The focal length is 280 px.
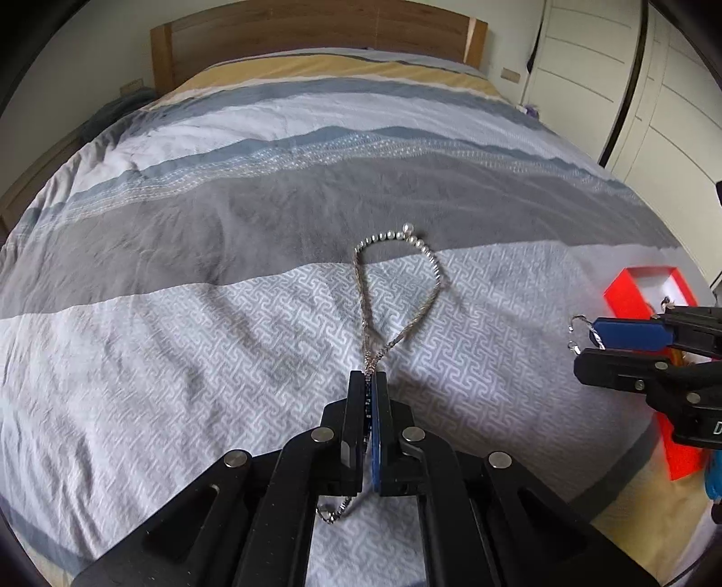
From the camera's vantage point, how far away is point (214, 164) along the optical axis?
26.3 cm

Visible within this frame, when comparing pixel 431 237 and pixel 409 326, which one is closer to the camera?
pixel 409 326

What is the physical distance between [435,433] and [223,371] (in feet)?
0.347

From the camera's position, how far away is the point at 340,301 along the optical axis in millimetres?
151

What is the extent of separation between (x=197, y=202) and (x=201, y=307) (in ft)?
0.440

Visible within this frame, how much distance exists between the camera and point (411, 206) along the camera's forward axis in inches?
8.41

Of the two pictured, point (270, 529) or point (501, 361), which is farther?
point (501, 361)

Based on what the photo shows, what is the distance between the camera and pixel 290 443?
73 millimetres

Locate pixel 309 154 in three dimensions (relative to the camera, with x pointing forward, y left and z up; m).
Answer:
(0.272, 0.064, 0.171)

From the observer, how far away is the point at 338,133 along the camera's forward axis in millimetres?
312

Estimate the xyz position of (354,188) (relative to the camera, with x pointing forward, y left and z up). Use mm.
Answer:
(228, 11, 104)

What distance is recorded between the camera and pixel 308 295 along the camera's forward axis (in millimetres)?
153

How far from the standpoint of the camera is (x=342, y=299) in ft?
0.500

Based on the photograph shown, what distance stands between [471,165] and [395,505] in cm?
33.4

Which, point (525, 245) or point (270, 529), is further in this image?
point (525, 245)

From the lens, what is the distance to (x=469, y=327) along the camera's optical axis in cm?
15.0

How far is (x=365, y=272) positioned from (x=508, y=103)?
4.266 ft

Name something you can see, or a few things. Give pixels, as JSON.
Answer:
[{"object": "silver chain necklace", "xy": [397, 289]}, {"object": "wooden headboard", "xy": [315, 35]}, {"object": "bangle", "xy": [579, 332]}]
